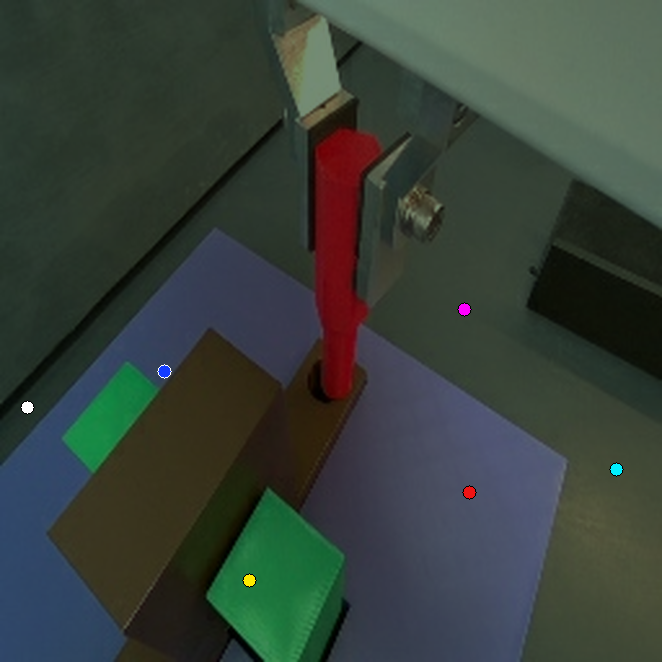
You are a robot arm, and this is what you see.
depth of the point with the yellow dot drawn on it About 4.7 inches.
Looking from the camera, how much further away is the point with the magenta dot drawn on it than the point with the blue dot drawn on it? About 3.4 inches.
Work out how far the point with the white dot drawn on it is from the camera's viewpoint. About 10.8 inches.
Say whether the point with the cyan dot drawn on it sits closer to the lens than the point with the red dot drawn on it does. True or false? False.
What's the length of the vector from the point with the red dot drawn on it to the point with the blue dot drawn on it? About 6.4 inches.
